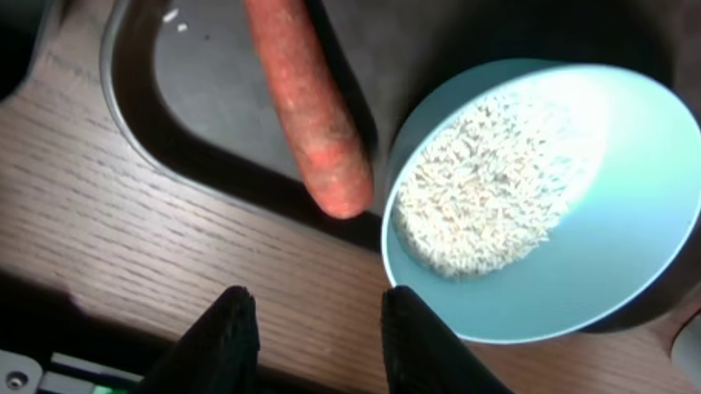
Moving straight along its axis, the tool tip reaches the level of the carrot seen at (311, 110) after 9.4 centimeters.
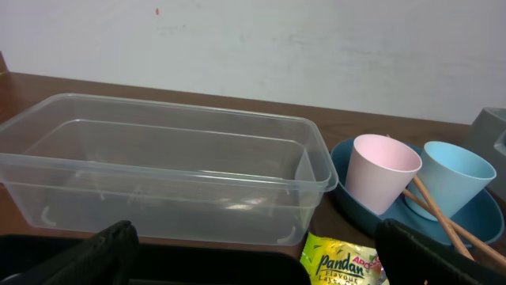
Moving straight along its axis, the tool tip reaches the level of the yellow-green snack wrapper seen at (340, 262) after 9.3 centimeters.
